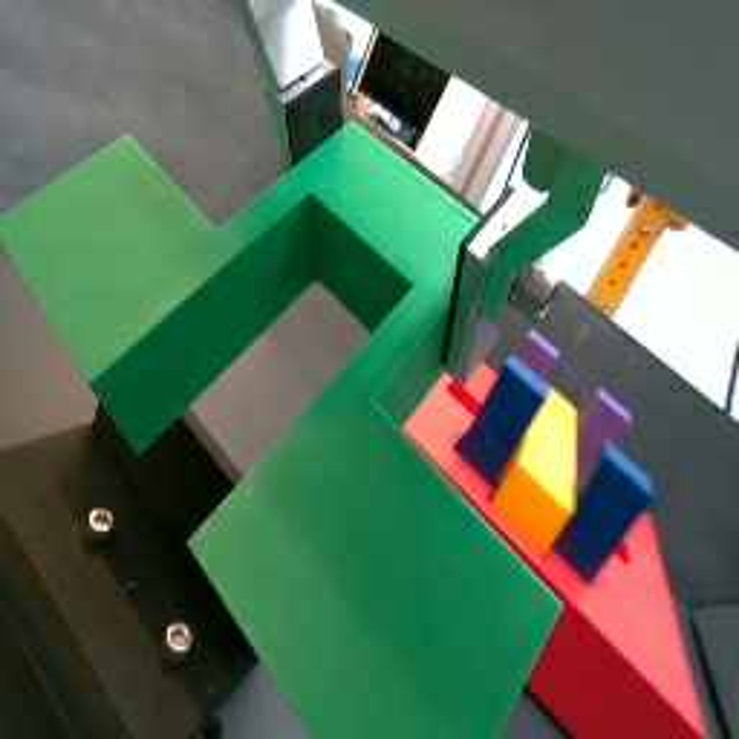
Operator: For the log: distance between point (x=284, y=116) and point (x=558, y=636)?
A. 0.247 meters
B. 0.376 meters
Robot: A
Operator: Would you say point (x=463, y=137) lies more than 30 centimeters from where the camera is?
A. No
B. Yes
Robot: B
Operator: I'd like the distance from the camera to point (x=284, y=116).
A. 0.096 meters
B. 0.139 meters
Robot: B
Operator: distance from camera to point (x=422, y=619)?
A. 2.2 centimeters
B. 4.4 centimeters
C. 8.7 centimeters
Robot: C
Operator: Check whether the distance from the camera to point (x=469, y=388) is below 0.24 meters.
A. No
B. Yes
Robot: A
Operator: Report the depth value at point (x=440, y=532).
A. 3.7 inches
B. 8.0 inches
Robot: A
